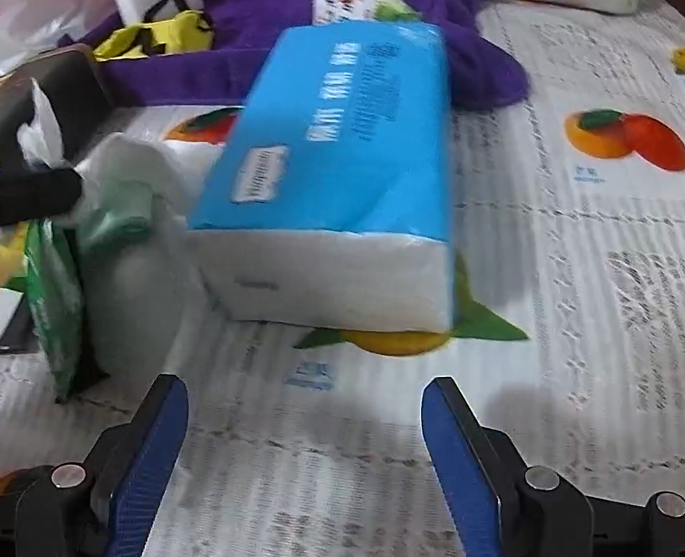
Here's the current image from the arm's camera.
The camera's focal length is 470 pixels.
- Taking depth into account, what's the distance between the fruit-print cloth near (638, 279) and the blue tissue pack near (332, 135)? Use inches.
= 5.6
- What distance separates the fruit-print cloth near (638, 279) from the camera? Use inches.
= 7.0
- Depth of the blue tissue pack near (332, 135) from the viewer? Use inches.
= 6.4
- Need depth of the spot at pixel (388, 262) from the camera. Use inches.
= 5.7
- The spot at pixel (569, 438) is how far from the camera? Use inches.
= 5.7
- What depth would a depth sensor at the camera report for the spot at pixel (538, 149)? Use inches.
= 9.1
